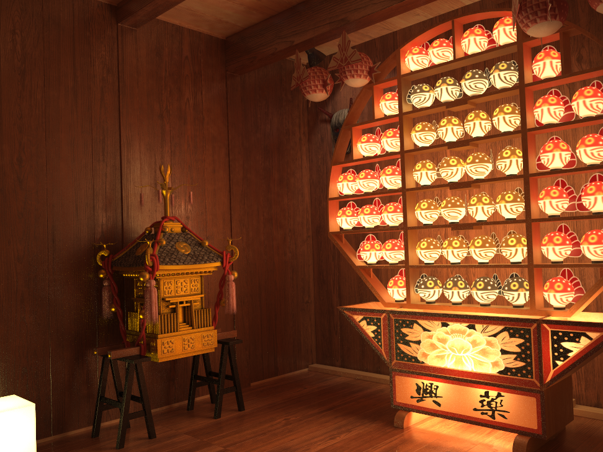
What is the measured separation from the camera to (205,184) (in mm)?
3859

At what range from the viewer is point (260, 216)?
4183 mm

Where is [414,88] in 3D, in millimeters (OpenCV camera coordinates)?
(641, -784, 3088)

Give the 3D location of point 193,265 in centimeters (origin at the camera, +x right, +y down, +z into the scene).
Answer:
(-60, 22, 312)

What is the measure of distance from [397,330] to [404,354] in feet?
0.44

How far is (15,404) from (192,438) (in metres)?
0.86

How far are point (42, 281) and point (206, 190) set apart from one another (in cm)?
120

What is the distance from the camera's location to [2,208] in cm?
299

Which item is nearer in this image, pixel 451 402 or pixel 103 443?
pixel 451 402

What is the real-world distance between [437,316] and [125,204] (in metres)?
1.98

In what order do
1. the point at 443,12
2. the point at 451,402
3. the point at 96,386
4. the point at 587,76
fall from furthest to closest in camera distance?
the point at 443,12 → the point at 96,386 → the point at 451,402 → the point at 587,76

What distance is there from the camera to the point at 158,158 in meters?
3.62

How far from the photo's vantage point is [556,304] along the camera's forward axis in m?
2.51

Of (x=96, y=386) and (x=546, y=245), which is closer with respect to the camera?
(x=546, y=245)

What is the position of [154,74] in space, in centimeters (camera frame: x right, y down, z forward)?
(-94, -98, 364)

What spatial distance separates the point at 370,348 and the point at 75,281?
6.87 ft

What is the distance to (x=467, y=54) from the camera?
2.96 m

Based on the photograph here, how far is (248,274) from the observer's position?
13.4 ft

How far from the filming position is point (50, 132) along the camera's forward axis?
10.4 feet

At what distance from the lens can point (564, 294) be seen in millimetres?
2472

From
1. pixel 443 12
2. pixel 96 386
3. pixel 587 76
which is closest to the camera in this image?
pixel 587 76

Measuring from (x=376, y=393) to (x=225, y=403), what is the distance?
0.99m

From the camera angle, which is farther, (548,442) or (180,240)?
(180,240)
